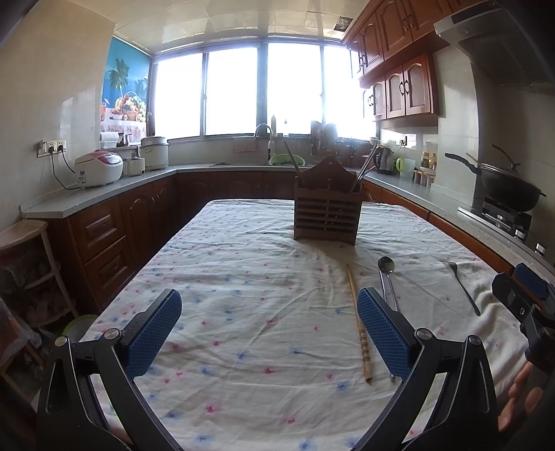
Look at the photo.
depth of the wooden utensil holder located at [328, 215] = 453 mm
closer: the rice cooker located at [99, 168] or the white floral cloth located at [243, 278] = the white floral cloth
extra camera distance the point at [130, 84] compared to the metal spoon located at [386, 265] = 1198 mm
viewer distance to the point at [422, 247] = 429 mm
